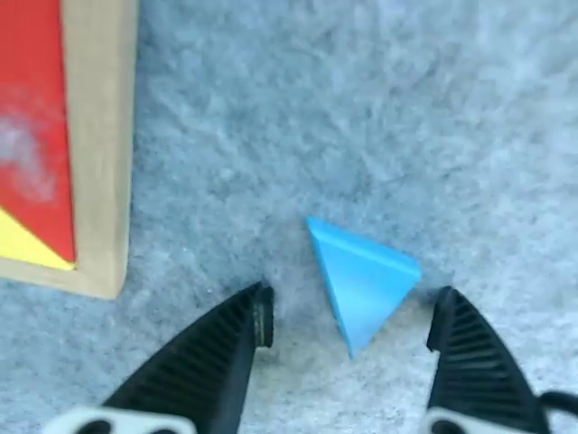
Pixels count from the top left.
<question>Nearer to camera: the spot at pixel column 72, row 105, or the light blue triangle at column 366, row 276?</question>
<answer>The spot at pixel column 72, row 105</answer>
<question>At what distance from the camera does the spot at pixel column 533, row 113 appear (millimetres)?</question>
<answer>85 millimetres</answer>
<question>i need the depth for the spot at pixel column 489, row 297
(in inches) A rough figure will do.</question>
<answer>5 inches</answer>
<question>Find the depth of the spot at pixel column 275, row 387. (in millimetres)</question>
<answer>151 millimetres</answer>
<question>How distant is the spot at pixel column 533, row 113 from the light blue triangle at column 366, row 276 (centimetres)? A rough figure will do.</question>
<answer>5 centimetres</answer>
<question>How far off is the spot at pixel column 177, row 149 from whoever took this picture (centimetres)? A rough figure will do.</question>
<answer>9 centimetres</answer>
